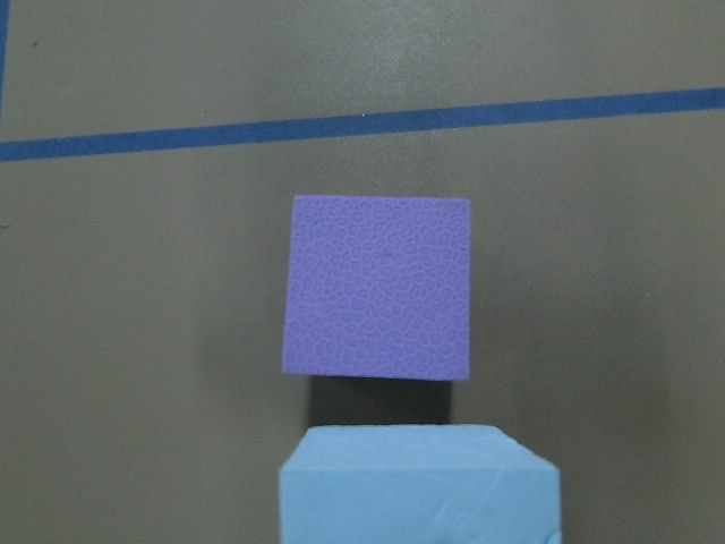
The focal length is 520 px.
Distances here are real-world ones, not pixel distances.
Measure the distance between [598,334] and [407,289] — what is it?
103 mm

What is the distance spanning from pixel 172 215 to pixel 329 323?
0.380 feet

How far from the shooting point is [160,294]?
9.42 inches

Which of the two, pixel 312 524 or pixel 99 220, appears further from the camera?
pixel 99 220

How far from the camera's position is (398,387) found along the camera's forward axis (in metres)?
0.225

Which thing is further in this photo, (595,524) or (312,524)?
(595,524)

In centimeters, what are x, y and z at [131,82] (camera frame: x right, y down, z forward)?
(-11.4, -9.3, 25.7)

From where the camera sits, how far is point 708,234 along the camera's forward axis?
0.226m

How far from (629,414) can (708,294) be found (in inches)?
2.44

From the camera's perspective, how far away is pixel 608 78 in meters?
0.241

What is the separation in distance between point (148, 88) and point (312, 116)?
83mm

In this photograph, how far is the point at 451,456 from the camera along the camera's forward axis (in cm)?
12.7

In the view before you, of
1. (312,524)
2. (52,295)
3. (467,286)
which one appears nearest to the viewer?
(312,524)

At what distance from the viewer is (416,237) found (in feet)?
0.569

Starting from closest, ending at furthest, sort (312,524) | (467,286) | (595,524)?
(312,524)
(467,286)
(595,524)

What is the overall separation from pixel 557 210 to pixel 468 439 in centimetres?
12.9

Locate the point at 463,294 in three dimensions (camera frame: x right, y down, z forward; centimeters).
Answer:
(3.3, 0.8, 16.9)

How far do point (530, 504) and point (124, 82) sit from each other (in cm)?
25.5

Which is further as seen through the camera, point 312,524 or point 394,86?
point 394,86

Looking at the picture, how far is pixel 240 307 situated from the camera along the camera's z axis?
23.6cm

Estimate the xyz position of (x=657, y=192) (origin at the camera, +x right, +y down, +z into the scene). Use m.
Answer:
(0.130, -0.035, 0.231)

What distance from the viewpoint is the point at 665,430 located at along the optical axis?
0.703 feet

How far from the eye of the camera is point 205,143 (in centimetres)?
25.0
